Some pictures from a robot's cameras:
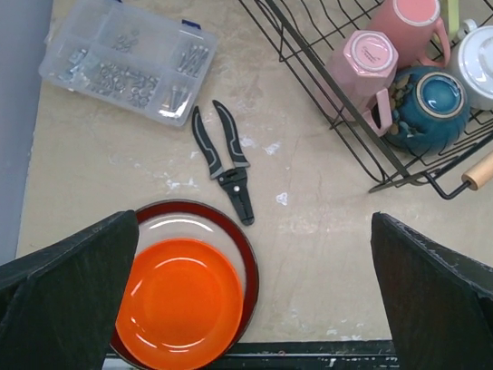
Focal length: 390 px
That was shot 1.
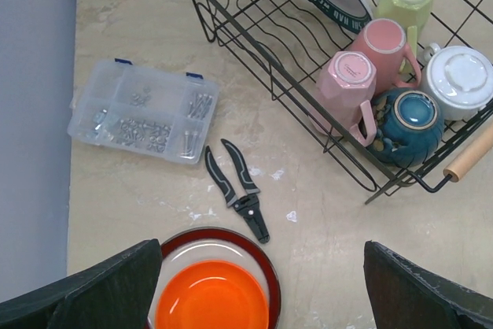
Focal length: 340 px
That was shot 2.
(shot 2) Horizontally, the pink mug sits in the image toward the right.
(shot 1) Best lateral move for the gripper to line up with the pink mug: right.
